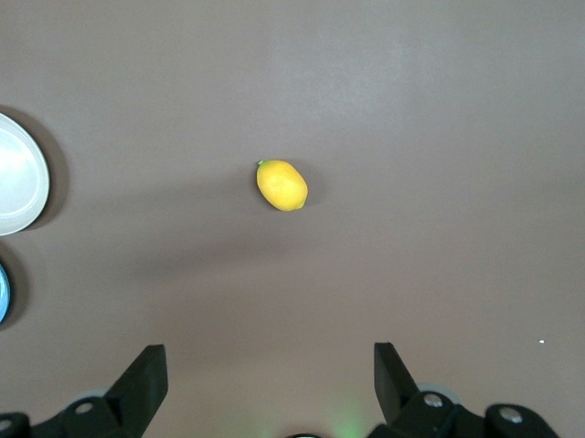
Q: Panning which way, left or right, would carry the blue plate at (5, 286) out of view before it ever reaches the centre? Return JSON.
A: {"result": "right"}
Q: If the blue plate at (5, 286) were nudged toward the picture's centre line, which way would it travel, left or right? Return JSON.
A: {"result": "right"}
